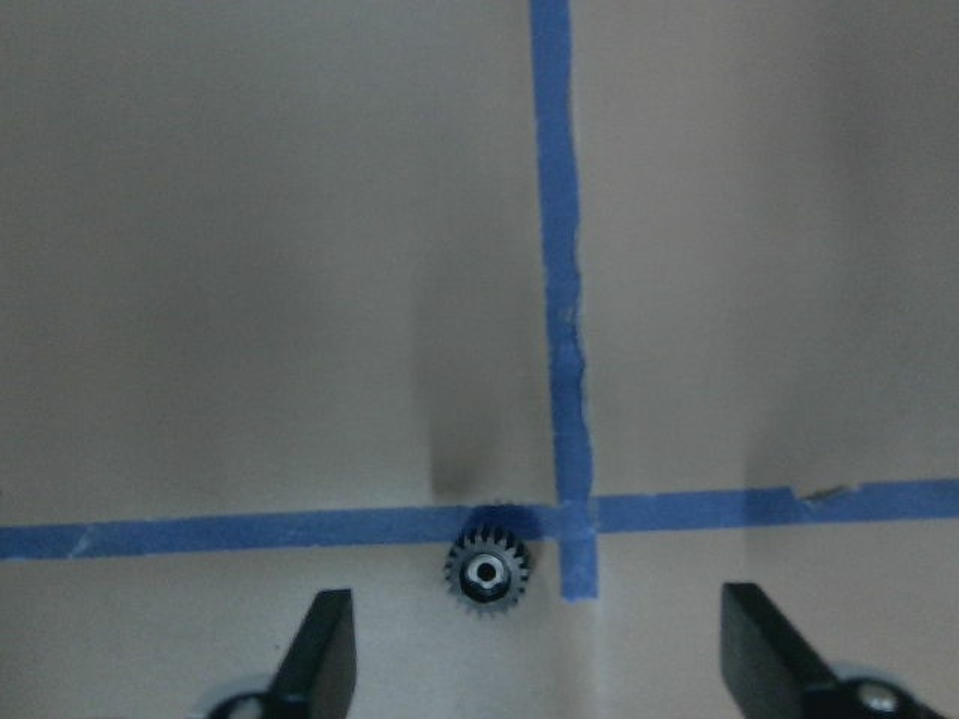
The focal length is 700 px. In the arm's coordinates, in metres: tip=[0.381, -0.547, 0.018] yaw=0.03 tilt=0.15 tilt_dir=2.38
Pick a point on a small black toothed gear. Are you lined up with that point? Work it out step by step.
Small black toothed gear: pixel (489, 569)
Going straight down, the gripper lands at: (537, 575)
Gap right in the image: about -0.012 m
Gap up in the image: about 0.002 m
Image right, in the arm's axes = (cos(yaw), sin(yaw)) = (cos(0.03), sin(0.03)) = (1.000, 0.030)
Image up, in the arm's axes = (-sin(yaw), cos(yaw)) = (-0.030, 1.000)
Move = gap right * image right + gap up * image up = -0.012 * (1.000, 0.030) + 0.002 * (-0.030, 1.000) = (-0.012, 0.002) m
New position = tip + move = (0.381, -0.547) + (-0.012, 0.002) = (0.369, -0.545) m
Distance to move = sqrt((-0.012)^2 + 0.002^2) = 0.012 m
Lined up (within 0.02 m)? 0.012 < 0.02, so yes
